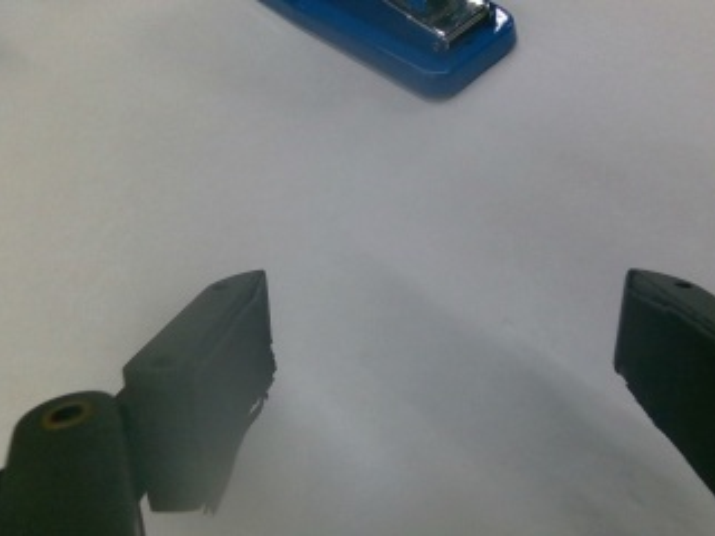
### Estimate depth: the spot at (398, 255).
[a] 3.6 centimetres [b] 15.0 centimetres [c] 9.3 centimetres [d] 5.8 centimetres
[b] 15.0 centimetres

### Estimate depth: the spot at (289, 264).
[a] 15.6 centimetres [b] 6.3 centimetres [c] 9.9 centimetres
[a] 15.6 centimetres

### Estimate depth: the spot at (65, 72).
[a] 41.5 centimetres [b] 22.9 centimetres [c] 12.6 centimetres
[b] 22.9 centimetres

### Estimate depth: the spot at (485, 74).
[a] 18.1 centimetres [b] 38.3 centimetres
[a] 18.1 centimetres

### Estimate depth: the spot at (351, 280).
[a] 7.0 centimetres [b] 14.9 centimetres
[b] 14.9 centimetres

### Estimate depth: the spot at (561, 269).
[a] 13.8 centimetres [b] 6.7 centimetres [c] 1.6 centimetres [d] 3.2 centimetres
[a] 13.8 centimetres

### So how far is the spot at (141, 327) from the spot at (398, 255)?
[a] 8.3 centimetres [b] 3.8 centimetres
[a] 8.3 centimetres

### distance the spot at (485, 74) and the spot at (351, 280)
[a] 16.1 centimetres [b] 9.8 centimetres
[b] 9.8 centimetres

